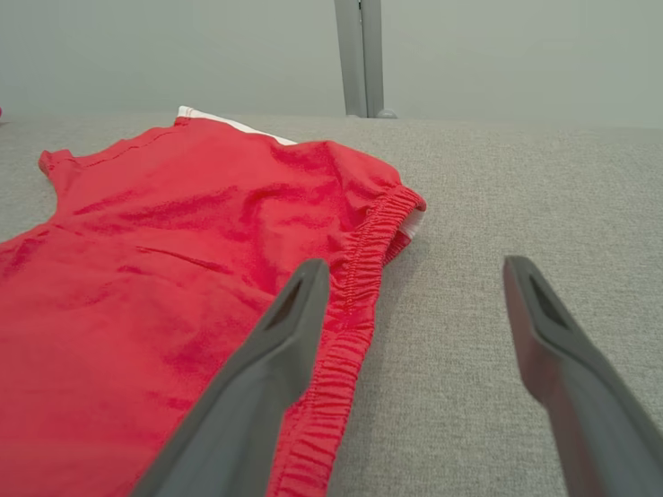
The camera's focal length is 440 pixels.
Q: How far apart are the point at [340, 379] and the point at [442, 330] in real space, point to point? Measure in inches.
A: 2.9 in
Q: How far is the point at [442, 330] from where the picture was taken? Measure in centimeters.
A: 21.1 cm
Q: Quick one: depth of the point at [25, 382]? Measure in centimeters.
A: 21.3 cm
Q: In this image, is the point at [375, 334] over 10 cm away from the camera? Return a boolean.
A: true
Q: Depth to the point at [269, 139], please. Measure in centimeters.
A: 36.0 cm
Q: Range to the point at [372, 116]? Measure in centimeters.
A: 75.5 cm
